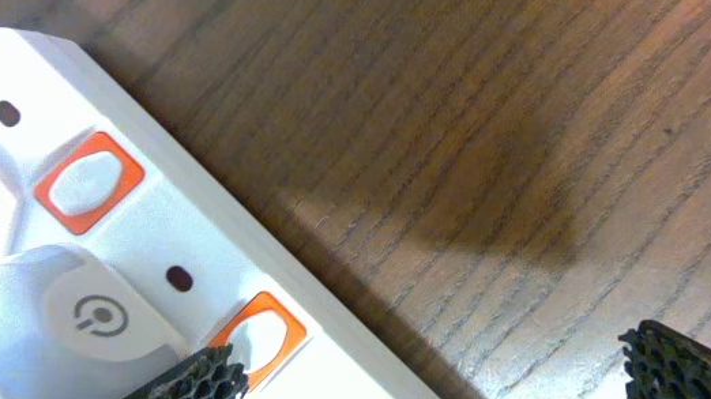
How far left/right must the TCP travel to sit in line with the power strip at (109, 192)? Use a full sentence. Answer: Taken left-right from the claw, the power strip at (109, 192) is located 6.9 cm left.
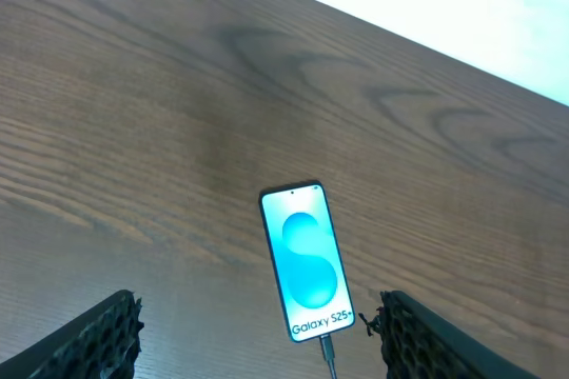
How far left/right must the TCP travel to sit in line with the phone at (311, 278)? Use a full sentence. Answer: Taken left-right from the claw, the phone at (311, 278) is located 5.7 cm right.
